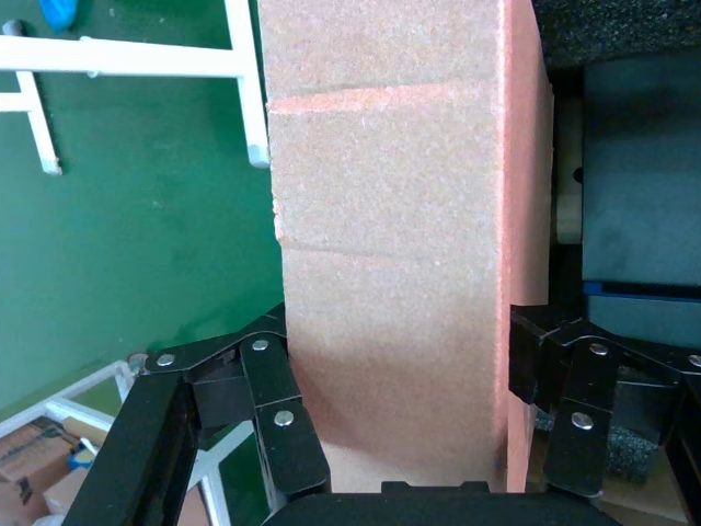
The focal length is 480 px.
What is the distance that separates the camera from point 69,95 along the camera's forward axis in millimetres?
1606

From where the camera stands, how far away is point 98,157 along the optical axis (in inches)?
64.79

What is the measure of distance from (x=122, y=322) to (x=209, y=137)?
39.12 inches

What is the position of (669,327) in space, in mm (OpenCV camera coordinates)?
(246, 49, 354)

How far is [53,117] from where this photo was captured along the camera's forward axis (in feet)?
5.534

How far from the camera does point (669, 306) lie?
0.350 meters

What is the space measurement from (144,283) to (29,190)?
639mm

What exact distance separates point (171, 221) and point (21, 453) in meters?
0.780

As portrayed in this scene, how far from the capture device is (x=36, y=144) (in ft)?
5.855

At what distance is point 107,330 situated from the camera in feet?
6.698

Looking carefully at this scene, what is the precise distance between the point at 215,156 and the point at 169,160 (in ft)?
0.647

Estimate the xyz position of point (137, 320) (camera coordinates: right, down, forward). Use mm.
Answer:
(-837, 227, 1905)

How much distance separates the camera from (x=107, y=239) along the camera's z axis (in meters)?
1.794

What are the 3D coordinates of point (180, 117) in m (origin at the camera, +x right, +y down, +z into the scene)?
(-0.493, -0.422, 1.406)

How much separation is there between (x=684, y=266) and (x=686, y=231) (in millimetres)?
29

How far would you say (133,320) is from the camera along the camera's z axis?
192.2 cm

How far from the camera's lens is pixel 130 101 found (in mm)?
1481
